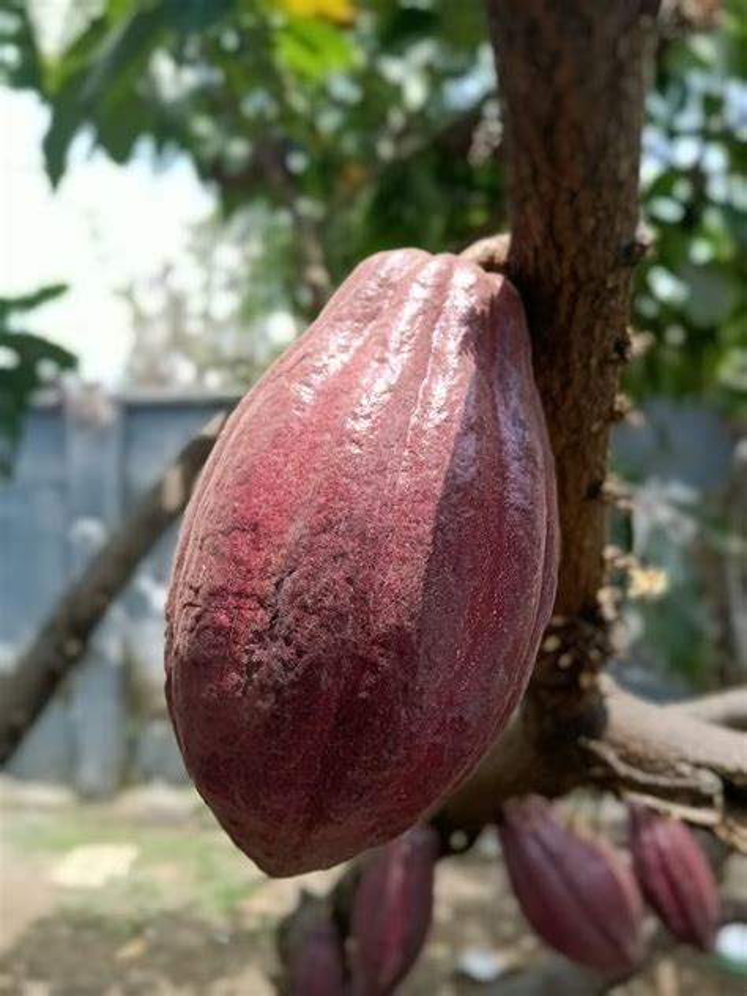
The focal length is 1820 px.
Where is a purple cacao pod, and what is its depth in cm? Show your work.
Pixel: (364, 566)
Endpoints: (275, 873), (454, 259)
Size in the image = √((454 − 275)² + (873 − 259)²) = 640 px
Physical size ≈ 16.5 cm
Distance from the camera = focal length × physical size / size in the image = 1820 × 16.5 / 640 = 46.9 cm
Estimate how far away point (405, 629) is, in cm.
46.0
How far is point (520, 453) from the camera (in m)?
0.48
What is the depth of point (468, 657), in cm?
46.4
